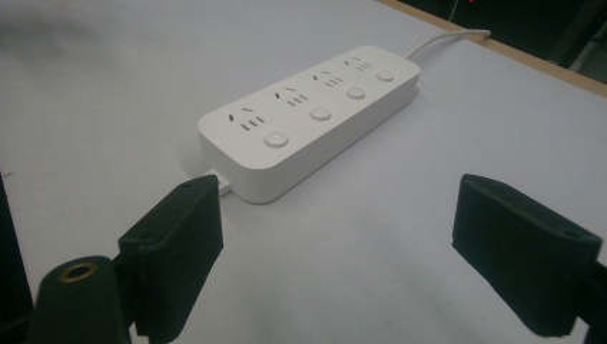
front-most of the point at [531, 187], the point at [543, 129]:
point at [531, 187]
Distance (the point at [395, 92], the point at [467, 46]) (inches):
8.9
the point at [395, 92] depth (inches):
10.2
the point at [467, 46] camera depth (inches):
16.0
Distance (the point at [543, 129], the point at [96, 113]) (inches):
15.3
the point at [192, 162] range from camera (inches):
8.6
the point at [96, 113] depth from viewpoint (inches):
9.6
